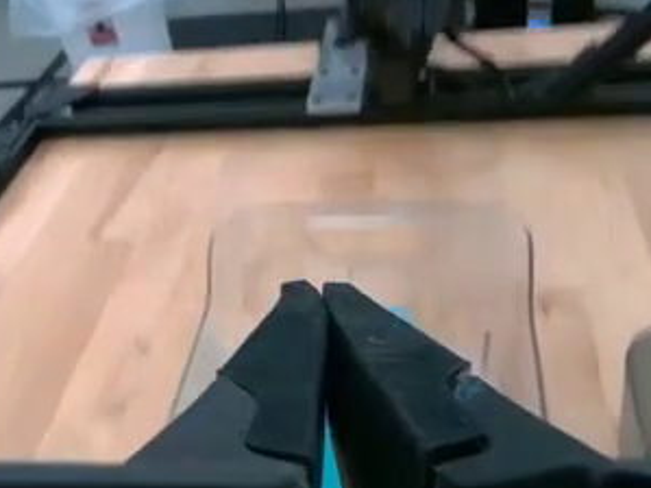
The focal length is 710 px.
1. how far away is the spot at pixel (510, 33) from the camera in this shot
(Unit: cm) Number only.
76.7
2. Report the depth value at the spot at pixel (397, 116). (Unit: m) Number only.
0.657
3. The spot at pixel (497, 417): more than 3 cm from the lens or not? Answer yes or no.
yes
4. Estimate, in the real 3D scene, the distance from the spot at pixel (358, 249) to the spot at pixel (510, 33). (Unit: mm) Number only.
370
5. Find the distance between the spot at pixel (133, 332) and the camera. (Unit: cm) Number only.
49.5
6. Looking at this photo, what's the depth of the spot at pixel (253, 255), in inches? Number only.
21.4
